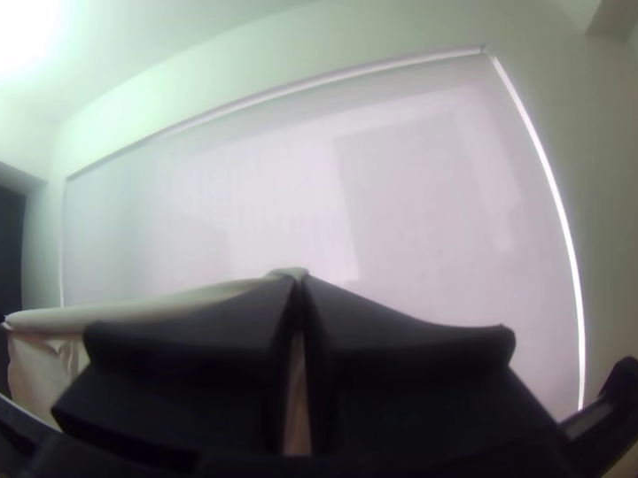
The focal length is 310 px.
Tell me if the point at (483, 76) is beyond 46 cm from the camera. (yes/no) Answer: Yes
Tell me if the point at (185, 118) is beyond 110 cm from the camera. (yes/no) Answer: No
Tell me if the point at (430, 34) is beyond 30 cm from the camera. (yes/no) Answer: Yes
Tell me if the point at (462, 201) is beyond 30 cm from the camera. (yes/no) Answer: Yes
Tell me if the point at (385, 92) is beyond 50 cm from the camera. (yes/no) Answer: Yes
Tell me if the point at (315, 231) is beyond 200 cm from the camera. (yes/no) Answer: No
